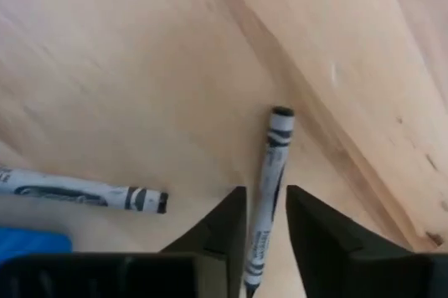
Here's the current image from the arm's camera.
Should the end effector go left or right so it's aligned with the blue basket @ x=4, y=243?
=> left
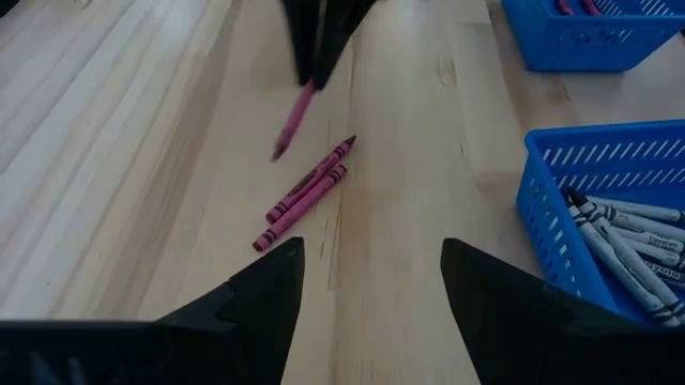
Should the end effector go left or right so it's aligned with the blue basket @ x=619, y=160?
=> right
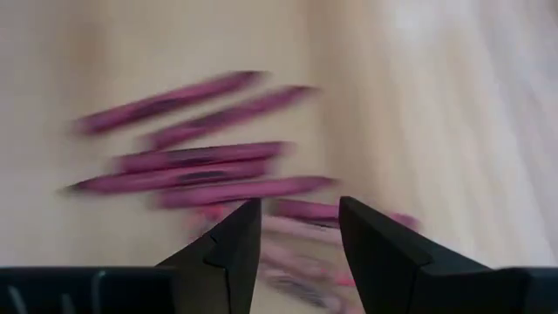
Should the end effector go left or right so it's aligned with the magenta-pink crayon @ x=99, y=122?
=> left
